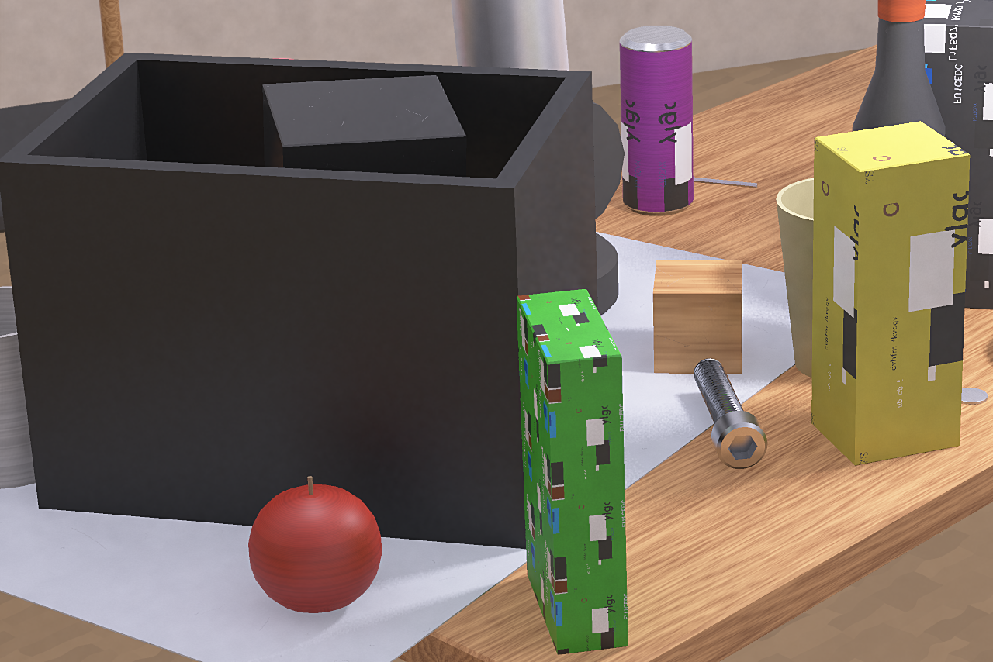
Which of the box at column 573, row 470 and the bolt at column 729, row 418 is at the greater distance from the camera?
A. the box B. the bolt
B

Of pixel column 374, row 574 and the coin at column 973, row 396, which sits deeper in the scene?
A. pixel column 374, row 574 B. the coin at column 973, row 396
B

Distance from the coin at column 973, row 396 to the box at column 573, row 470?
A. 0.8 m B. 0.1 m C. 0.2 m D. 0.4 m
D

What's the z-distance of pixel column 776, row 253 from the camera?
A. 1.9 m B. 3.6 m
A

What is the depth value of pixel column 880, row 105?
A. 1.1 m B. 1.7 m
B

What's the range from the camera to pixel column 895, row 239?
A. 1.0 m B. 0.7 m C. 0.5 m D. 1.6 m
D

